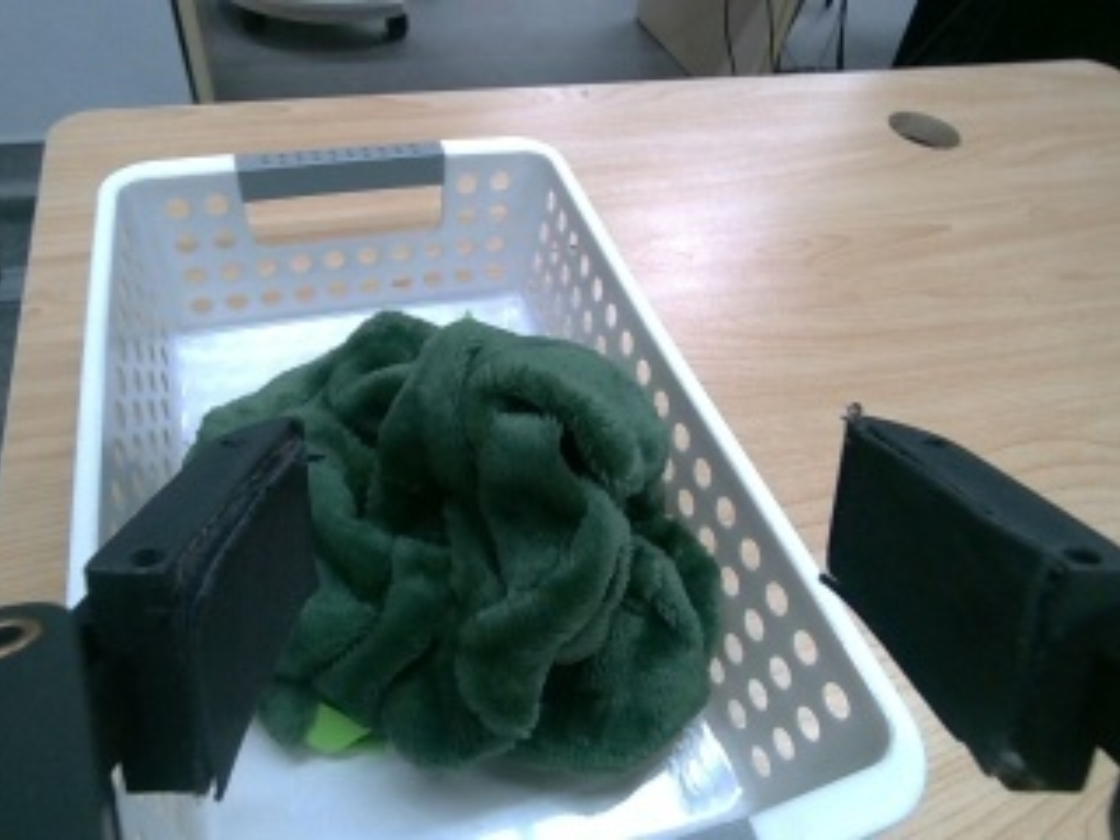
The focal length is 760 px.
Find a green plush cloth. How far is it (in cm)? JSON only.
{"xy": [505, 631], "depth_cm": 17.8}
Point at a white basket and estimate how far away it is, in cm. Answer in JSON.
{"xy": [218, 306], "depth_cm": 31.8}
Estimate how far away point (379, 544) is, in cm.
21.3
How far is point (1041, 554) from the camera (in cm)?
6.7
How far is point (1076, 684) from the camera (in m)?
0.068
